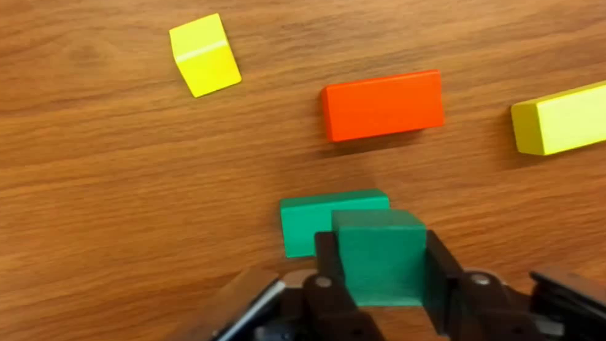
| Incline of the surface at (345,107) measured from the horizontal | 2 deg |
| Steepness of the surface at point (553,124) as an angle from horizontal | 2 deg |
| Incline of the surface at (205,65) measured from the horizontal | 46 deg |
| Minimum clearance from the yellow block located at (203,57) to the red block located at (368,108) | 4.9 centimetres |
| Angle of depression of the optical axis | 85 deg |
